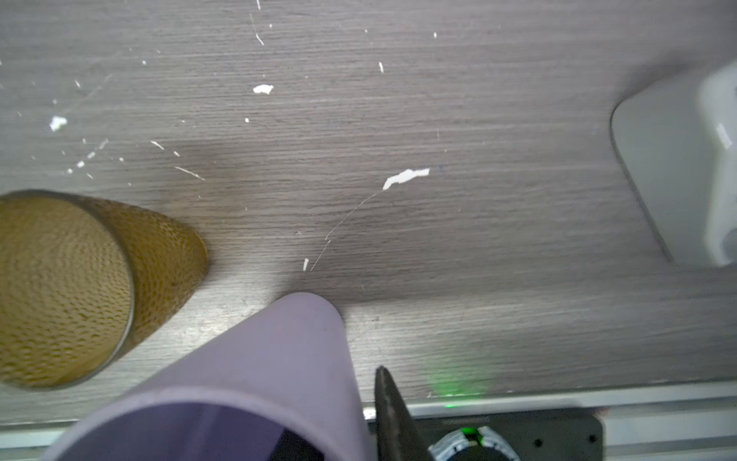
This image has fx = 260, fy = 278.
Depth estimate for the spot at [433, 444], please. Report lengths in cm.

Roughly 17.4 cm

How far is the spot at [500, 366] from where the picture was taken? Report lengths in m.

Roughly 0.188 m

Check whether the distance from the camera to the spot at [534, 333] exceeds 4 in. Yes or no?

Yes

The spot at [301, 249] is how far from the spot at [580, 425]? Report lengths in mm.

Roughly 219 mm

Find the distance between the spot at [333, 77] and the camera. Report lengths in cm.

Roughly 17.5 cm

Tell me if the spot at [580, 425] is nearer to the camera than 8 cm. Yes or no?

No

